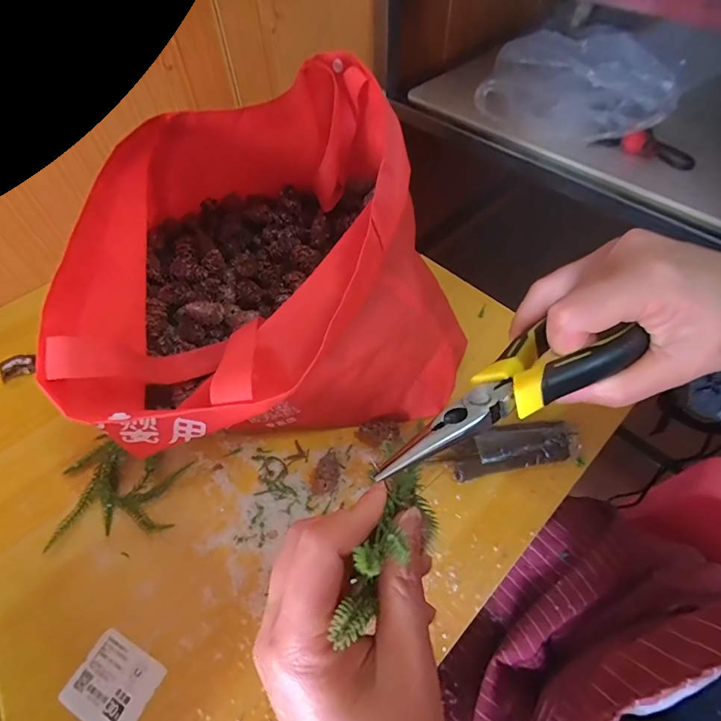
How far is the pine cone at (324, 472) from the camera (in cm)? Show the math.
Opposite edges: (334, 450), (315, 494)
Physical size: about 4.2 cm
Size in pixels = sqrt((334 - 315)^2 + (494 - 450)^2) = 48 px
Focal length: about 430 px
Distance from the camera = focal length * physical size / size in pixels = 430 * 4.2 / 48 = 37.6 cm
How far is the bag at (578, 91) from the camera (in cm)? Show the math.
Opposite edges: (474, 97), (678, 84)
Physical size: about 27.1 cm
Size in pixels = sqrt((678 - 474)^2 + (97 - 84)^2) = 204 px
Distance from the camera = focal length * physical size / size in pixels = 430 * 27.1 / 204 = 57.1 cm
